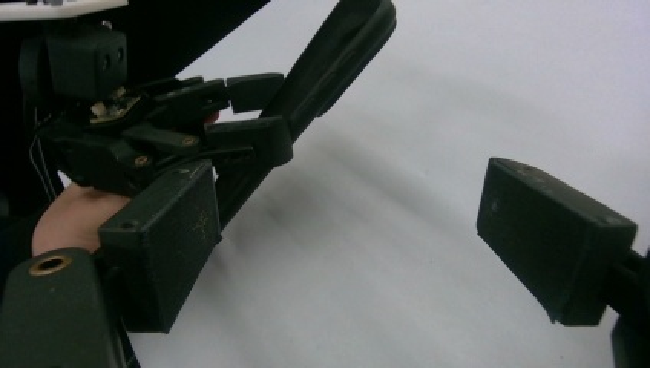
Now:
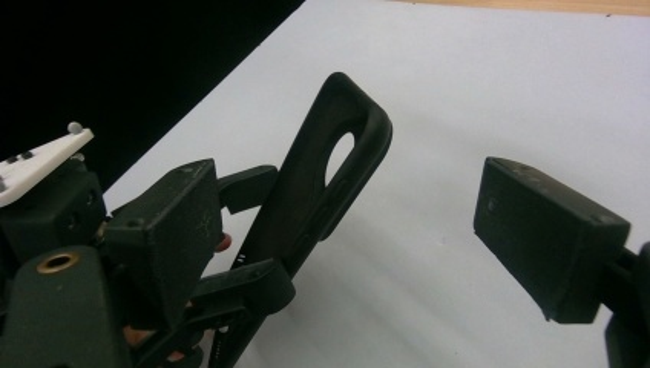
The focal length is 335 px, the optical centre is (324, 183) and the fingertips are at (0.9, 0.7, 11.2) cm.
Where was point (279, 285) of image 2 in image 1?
[283, 141]
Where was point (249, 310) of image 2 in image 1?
[255, 155]
